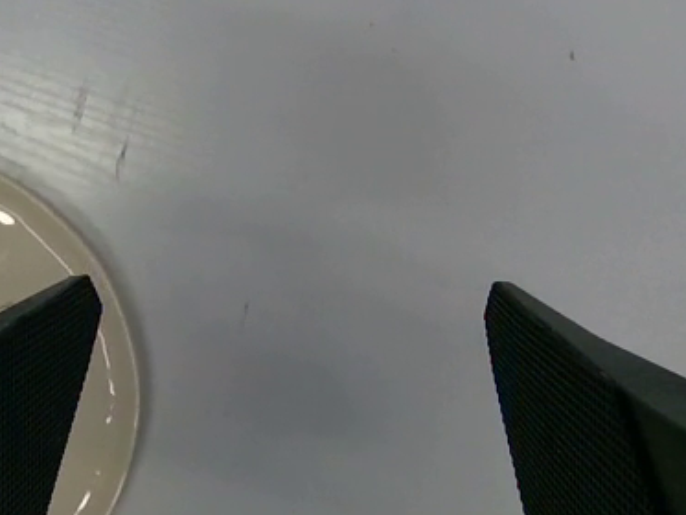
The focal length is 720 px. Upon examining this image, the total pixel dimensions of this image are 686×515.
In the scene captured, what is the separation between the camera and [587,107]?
1.201ft

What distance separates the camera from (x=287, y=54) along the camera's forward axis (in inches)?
12.68

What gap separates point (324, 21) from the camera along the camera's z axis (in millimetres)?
325

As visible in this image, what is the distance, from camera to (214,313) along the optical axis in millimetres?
322

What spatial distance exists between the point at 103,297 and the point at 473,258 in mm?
174

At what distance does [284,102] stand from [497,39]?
11.2 cm

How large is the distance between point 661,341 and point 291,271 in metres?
0.204

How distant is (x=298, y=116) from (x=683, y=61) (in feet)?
0.693

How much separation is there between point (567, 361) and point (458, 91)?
25.9 cm

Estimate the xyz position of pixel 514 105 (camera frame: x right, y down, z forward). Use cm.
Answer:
(8.4, -7.5, 35.5)

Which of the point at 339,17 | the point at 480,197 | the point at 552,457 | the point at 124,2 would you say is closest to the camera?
the point at 552,457

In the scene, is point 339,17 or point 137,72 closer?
point 137,72

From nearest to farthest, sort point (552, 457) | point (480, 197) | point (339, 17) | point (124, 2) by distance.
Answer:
point (552, 457) < point (124, 2) < point (339, 17) < point (480, 197)

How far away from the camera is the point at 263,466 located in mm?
334

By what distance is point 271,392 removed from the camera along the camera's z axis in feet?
1.091

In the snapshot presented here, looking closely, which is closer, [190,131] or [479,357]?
[190,131]

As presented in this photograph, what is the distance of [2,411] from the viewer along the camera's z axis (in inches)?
4.16

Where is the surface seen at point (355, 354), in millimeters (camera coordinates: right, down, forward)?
(6, 45, 342)

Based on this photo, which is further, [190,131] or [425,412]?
[425,412]

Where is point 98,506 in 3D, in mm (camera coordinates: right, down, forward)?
(-106, 108, 314)

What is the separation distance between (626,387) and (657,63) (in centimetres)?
33.1

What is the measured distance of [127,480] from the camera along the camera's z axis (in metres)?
0.318

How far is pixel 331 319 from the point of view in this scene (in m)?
0.338
